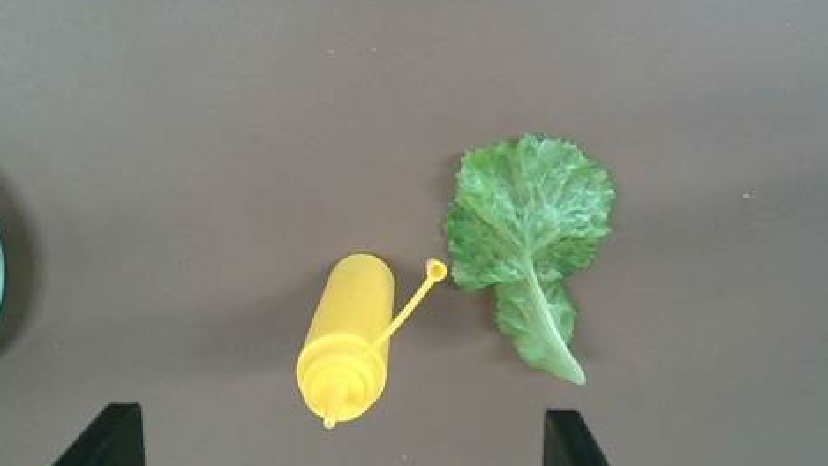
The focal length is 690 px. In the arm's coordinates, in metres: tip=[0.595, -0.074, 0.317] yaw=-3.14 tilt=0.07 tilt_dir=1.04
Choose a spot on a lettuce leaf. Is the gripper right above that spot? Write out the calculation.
Lettuce leaf: at (532, 228)
Going straight down, the gripper lands at: (390, 181)
Offset right in the picture ≈ 0.095 m
Offset up in the picture ≈ -0.028 m
Picture right, in the arm's axes = (cos(yaw), sin(yaw)) = (cos(-3.14), sin(-3.14)) = (-1.000, -0.002)
Picture up, in the arm's axes = (-sin(yaw), cos(yaw)) = (0.002, -1.000)
Move = offset right × picture right + offset up × picture up = 0.095 × (-1.000, -0.002) + (-0.028) × (0.002, -1.000) = (-0.095, 0.028) m
Target = tip + move = (0.595, -0.074) + (-0.095, 0.028) = (0.500, -0.046) m
Length of the move = √((-0.095)² + 0.028²) = 0.099 m
Lined up (within 0.02 m)? 0.099 ≥ 0.02, so no
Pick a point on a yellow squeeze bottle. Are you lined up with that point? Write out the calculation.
Yellow squeeze bottle: at (346, 359)
Going straight down, the gripper lands at: (390, 181)
Offset right in the picture ≈ -0.018 m
Offset up in the picture ≈ -0.064 m
Picture right, in the arm's axes = (cos(yaw), sin(yaw)) = (cos(-3.14), sin(-3.14)) = (-1.000, -0.002)
Picture up, in the arm's axes = (-sin(yaw), cos(yaw)) = (0.002, -1.000)
Move = offset right × picture right + offset up × picture up = -0.018 × (-1.000, -0.002) + (-0.064) × (0.002, -1.000) = (0.018, 0.064) m
Target = tip + move = (0.595, -0.074) + (0.018, 0.064) = (0.613, -0.010) m
Length of the move = √(0.018² + 0.064²) = 0.066 m
Lined up (within 0.02 m)? 0.066 ≥ 0.02, so no
